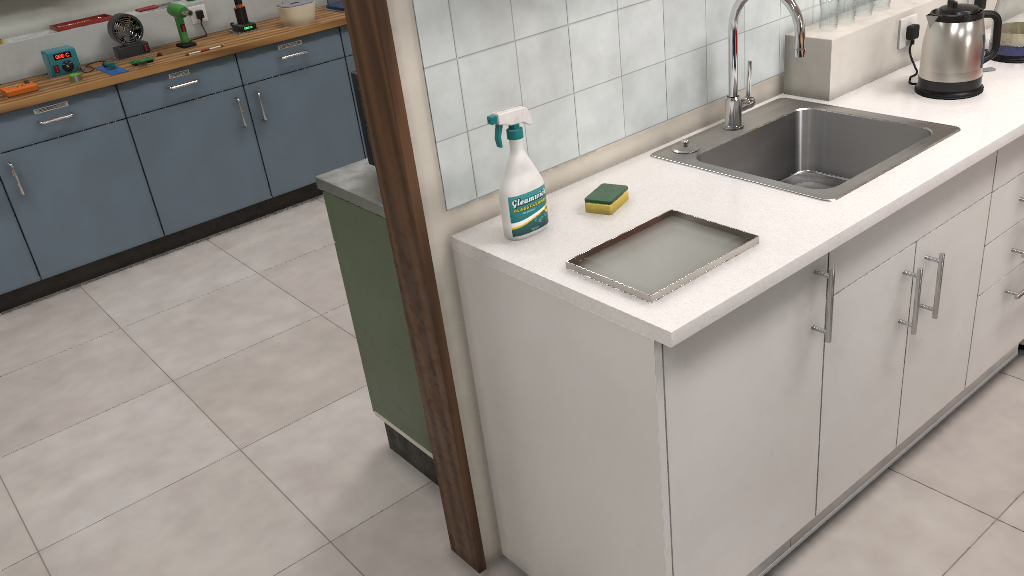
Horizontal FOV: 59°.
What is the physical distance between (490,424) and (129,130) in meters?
2.771

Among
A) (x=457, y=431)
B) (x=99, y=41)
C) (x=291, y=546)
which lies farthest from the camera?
(x=99, y=41)

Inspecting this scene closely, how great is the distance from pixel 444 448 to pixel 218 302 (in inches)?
80.10

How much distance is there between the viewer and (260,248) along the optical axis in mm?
4309

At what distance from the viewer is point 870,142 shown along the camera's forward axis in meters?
2.278

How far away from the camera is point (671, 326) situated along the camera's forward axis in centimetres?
149.1

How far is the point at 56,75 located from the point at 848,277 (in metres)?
3.632

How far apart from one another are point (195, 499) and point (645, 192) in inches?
64.78

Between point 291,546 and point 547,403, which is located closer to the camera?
point 547,403

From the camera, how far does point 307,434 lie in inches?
114.75

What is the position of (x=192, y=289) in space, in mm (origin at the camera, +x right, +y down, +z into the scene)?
(-1413, 7, 3992)

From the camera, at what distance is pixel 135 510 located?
2675mm

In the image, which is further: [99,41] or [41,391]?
[99,41]

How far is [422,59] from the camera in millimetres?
1742

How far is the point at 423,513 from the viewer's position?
2.515m

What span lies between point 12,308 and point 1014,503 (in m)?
3.946

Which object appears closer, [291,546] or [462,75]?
[462,75]

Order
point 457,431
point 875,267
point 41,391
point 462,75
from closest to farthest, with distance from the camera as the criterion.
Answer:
point 462,75, point 875,267, point 457,431, point 41,391

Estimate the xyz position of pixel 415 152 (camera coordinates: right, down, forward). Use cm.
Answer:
(-19.2, -27.0, 180.0)

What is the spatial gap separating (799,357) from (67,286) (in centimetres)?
351.3

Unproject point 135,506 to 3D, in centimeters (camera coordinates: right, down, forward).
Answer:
(-112.3, 65.2, 269.2)

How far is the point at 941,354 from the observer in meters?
2.304

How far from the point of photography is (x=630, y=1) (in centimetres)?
204.3
